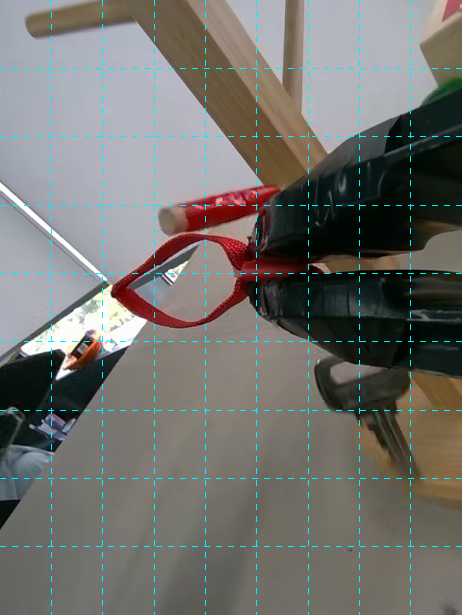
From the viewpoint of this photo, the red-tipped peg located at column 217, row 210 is 0.11m away.
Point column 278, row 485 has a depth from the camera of 0.26m.
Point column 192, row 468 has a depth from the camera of 0.33m.
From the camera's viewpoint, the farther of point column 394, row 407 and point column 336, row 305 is point column 394, row 407.
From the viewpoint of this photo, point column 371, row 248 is 0.07m away.
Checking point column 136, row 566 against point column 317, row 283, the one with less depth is point column 317, row 283.
